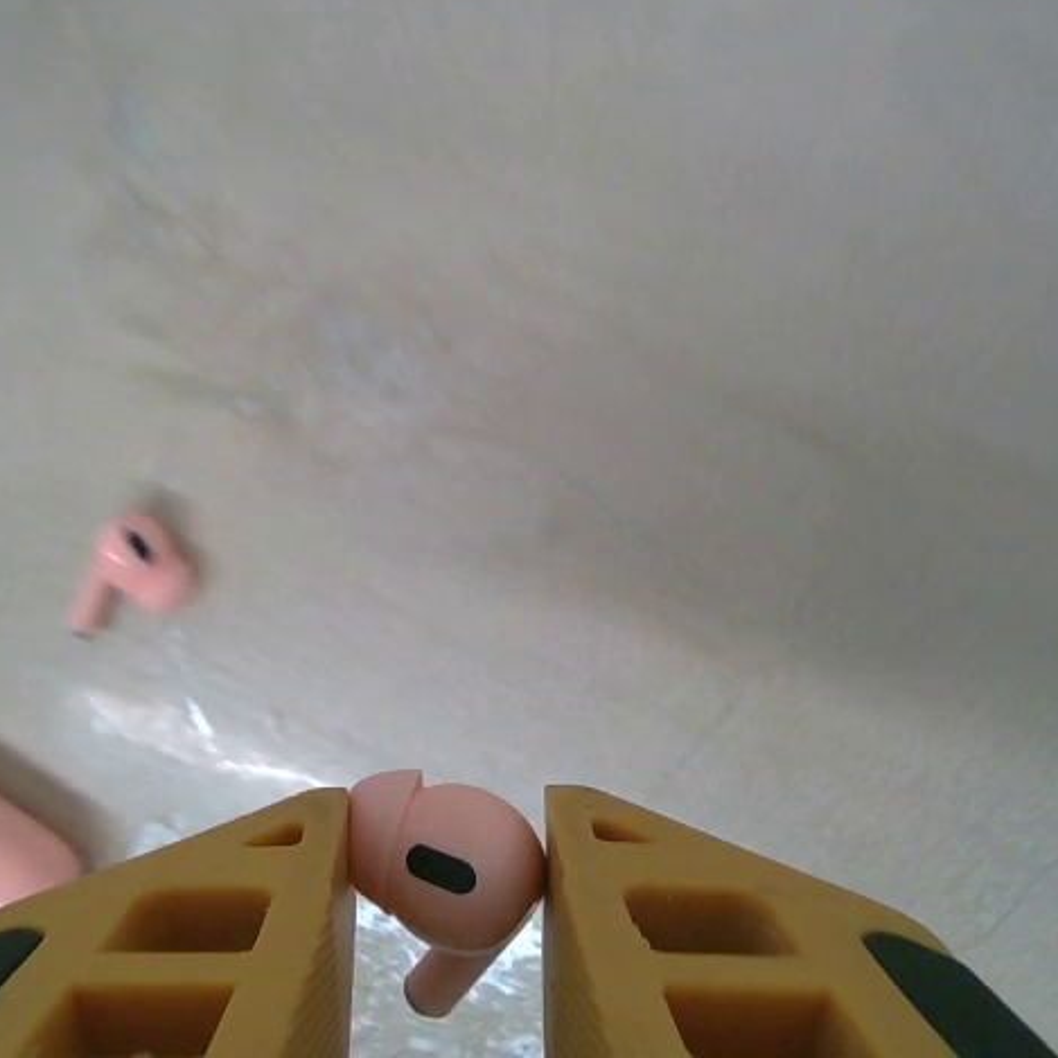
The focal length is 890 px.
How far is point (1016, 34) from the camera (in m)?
0.158
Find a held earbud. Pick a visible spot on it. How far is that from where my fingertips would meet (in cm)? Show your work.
Where the fingertips would meet: pixel (452, 831), depth: about 9.4 cm
Held earbud: pixel (447, 860), depth: about 8.2 cm
Forward = object depth - fingertip depth = 8.2 - 9.4 = -1.2 cm
Right of the fingertips: about -0.1 cm
Down from the fingertips: about -0.1 cm
Total distance = sqrt(forward^2 + right^2 + down^2) = sqrt((-1.2)^2 + (-0.1)^2 + (-0.1)^2) = 1.2 cm
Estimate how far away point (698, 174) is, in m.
0.170
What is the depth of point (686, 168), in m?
0.171
